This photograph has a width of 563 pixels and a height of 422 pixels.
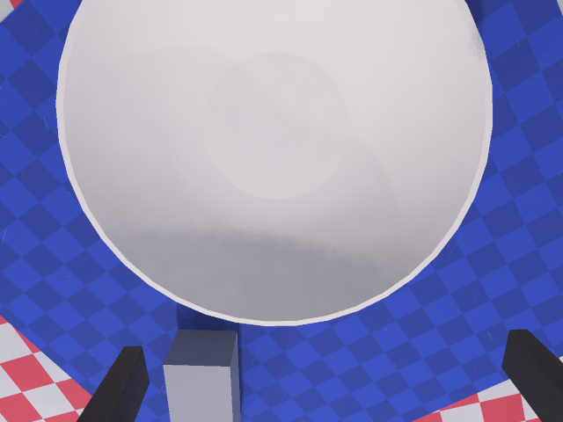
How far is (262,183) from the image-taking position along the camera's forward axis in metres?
0.226

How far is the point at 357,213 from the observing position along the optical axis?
0.720ft

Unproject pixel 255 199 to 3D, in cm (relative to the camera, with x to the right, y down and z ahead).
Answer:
(-1.5, -0.7, 23.0)

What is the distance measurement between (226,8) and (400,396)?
282mm

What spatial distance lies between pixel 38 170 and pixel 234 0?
0.152 m

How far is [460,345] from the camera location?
0.271 metres

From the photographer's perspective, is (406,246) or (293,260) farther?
(293,260)

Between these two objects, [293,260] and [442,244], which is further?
[293,260]

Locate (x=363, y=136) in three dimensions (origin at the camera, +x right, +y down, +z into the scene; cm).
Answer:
(4.5, -4.1, 21.3)

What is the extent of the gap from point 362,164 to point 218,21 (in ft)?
0.343

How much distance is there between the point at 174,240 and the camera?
21.2 centimetres

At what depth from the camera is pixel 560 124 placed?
0.700 ft

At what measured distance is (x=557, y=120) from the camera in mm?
213

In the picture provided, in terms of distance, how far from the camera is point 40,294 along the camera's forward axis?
10.41 inches

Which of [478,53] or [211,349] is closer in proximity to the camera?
[478,53]

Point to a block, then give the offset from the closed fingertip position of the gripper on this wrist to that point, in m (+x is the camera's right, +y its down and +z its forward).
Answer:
(203, 376), offset (-0.060, 0.067, 0.147)

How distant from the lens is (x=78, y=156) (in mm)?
177

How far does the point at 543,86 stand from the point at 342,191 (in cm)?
11.8

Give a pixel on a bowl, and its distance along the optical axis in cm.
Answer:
(274, 145), 21.8 cm
